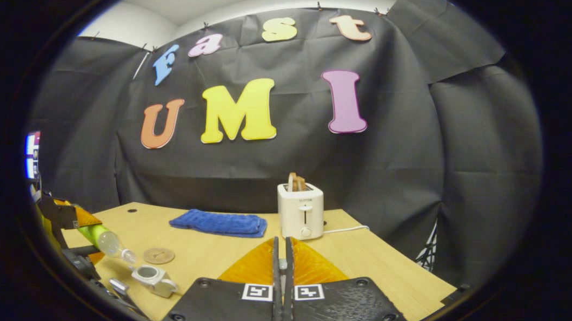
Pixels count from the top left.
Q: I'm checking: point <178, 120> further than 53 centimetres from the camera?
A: yes
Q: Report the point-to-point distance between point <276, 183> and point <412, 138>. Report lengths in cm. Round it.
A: About 59 centimetres.
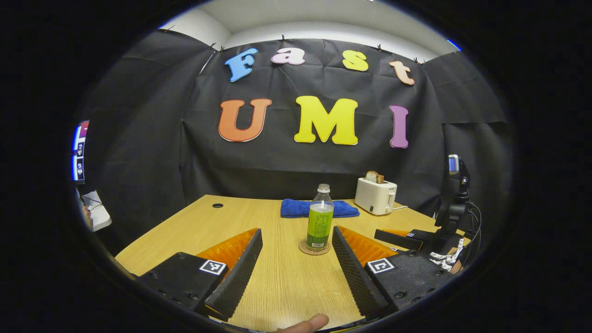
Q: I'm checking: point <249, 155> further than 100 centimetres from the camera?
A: no
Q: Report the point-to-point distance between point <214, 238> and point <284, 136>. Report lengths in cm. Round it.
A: About 59 centimetres.
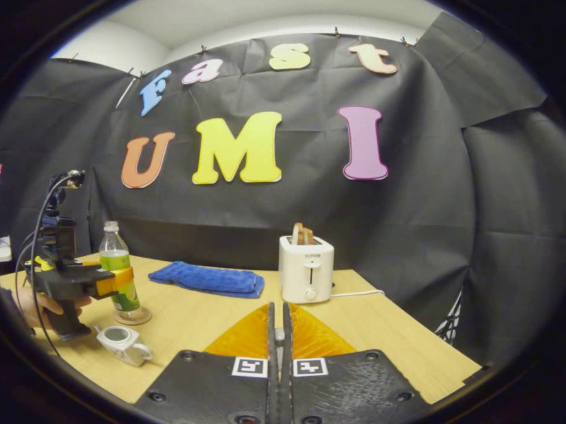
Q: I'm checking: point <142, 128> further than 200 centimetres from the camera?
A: no
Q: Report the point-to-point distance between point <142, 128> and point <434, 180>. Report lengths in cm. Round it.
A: About 132 centimetres.
